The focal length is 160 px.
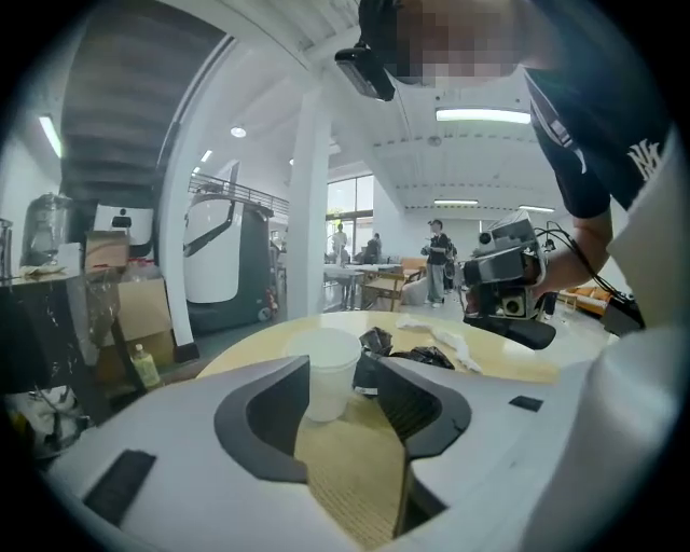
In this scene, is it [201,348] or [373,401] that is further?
[201,348]

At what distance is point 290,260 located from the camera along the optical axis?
4.175 ft

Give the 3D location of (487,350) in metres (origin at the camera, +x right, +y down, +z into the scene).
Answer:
(0.278, 0.143, 0.246)

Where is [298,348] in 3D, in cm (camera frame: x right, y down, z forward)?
(-4.1, 6.0, 13.1)

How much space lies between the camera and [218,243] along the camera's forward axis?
3.191 ft

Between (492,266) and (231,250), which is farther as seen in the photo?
(231,250)

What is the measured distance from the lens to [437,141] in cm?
157.5

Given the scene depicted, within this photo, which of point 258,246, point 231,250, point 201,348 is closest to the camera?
point 201,348

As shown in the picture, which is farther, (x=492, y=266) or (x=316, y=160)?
(x=316, y=160)

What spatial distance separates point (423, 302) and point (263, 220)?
309.6cm

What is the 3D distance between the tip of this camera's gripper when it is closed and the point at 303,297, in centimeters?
118.8

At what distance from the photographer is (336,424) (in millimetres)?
128

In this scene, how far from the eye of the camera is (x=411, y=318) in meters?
0.414

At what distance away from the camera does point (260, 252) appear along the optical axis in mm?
1273

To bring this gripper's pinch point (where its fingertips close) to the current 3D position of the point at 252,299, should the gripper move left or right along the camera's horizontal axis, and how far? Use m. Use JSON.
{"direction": "left", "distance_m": 0.761}

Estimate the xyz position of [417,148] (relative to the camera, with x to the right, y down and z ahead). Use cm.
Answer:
(114.8, -208.1, 208.9)

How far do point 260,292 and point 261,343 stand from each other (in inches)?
45.42

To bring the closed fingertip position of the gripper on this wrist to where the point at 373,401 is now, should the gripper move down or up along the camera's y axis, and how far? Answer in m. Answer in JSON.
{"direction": "down", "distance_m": 0.086}

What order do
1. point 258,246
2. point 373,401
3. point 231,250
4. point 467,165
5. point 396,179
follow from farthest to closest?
point 396,179
point 467,165
point 258,246
point 231,250
point 373,401

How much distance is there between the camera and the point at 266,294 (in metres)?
1.333

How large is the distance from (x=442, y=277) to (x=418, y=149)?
233.3 centimetres

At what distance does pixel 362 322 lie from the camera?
40.8cm

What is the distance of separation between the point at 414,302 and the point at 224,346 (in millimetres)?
3067

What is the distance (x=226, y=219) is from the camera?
1003 mm

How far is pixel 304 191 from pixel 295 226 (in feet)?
0.935

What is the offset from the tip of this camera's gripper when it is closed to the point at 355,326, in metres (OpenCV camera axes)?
(0.015, 0.063, 0.278)

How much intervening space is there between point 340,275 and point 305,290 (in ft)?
0.996
